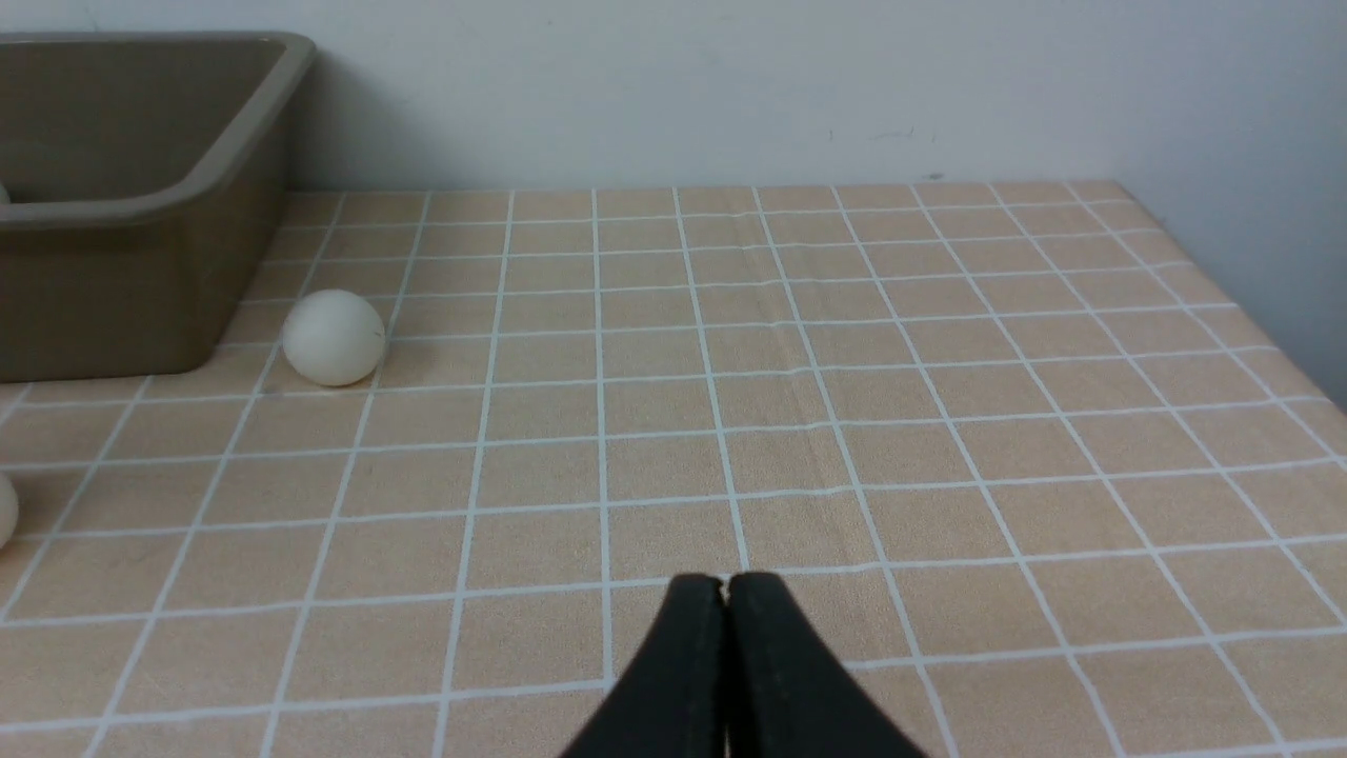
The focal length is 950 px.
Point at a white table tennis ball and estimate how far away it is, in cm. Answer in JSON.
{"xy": [334, 324], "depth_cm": 39.1}
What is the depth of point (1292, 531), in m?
0.34
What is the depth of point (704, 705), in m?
0.08
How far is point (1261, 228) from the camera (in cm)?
59.6
